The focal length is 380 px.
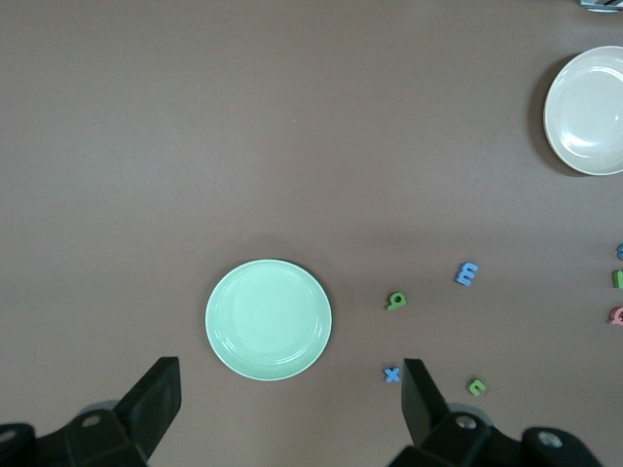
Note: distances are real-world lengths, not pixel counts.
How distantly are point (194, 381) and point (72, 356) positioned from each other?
202mm

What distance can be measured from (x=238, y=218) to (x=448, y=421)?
0.530 meters

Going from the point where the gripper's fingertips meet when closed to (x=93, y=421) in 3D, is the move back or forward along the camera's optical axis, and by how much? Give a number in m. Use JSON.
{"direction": "back", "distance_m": 0.061}

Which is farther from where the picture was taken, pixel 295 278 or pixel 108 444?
pixel 295 278

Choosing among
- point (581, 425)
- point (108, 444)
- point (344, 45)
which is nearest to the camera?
point (108, 444)

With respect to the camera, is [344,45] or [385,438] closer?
[344,45]

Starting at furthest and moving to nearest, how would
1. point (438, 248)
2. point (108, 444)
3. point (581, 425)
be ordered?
point (581, 425), point (438, 248), point (108, 444)

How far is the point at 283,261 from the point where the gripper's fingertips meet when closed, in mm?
455

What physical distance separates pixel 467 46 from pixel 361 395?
60.2cm

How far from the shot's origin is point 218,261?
2.001ft

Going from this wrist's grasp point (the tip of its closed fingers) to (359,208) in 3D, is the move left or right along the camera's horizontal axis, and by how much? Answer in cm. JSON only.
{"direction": "right", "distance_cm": 8.3}

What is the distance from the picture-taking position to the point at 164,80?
57.5 centimetres

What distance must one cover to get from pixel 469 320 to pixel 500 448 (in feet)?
1.939

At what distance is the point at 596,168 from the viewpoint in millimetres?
608

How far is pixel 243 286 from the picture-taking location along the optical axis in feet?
2.010

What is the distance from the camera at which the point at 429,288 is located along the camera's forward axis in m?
0.634

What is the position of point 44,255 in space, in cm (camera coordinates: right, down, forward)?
(-42.9, 2.8, 59.3)

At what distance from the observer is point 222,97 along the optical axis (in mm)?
583

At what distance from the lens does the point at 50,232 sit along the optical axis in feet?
1.935

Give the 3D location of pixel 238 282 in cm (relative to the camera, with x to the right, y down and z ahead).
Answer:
(-12.2, 7.3, 61.1)

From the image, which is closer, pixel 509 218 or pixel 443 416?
pixel 443 416

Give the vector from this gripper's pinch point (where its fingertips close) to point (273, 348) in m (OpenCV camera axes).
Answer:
(-0.059, 0.122, 0.462)

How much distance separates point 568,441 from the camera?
0.094 meters

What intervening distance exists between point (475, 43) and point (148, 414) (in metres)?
0.675

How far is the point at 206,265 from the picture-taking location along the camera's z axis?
610 mm

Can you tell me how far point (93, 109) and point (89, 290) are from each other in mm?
285

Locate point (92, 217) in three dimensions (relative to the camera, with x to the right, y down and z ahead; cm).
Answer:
(-35.0, -3.2, 59.1)
